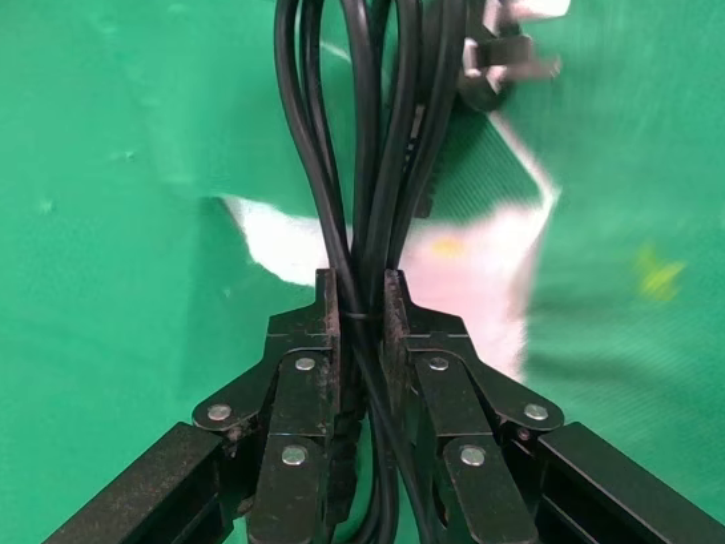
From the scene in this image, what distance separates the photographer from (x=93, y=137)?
0.224m

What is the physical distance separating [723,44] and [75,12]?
0.742ft

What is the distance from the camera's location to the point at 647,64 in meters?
0.181

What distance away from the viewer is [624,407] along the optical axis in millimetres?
188

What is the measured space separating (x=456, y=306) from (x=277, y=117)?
0.301 feet

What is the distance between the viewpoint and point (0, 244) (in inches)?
9.34

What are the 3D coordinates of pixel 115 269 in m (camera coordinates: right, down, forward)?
(-0.099, -0.001, 0.226)

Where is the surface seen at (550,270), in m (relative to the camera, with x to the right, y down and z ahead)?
(0.060, 0.000, 0.190)

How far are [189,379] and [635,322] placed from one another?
0.160 metres

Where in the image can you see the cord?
[369, 160]

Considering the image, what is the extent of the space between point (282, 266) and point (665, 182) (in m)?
0.127

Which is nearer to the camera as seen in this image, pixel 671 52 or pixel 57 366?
pixel 671 52

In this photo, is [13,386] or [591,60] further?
[13,386]

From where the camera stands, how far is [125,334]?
227 millimetres

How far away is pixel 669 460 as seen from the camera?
187 millimetres

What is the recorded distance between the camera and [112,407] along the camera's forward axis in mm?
232

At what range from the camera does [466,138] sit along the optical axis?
0.642 ft

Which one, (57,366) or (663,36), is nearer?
(663,36)
